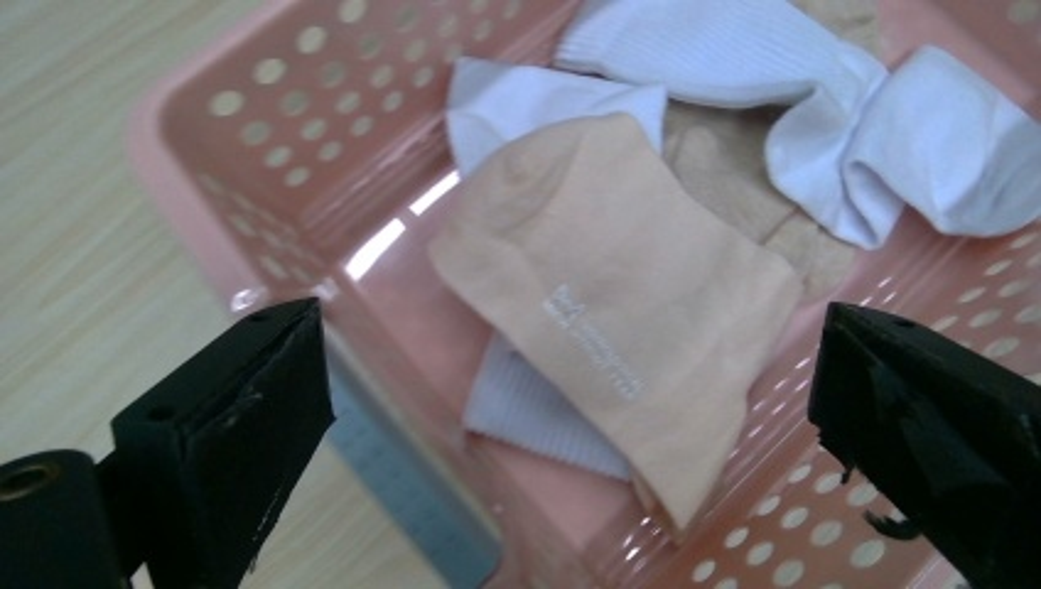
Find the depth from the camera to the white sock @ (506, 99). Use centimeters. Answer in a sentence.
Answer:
From the viewpoint of this photo, the white sock @ (506, 99) is 20.0 centimeters away.
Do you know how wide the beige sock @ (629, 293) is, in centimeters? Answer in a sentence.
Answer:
The width across the beige sock @ (629, 293) works out to 8.0 centimeters.
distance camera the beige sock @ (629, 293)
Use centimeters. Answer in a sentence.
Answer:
The distance between the lens and the beige sock @ (629, 293) is 17.2 centimeters.
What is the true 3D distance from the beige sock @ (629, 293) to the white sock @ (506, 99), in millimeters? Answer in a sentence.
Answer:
Between the beige sock @ (629, 293) and the white sock @ (506, 99), the distance is 88 millimeters.
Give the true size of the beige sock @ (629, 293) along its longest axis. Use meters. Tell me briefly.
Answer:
Tip to tip, the beige sock @ (629, 293) measures about 0.115 meters.
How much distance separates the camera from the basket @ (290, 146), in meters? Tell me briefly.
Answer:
From the lens, the basket @ (290, 146) is about 0.179 meters away.
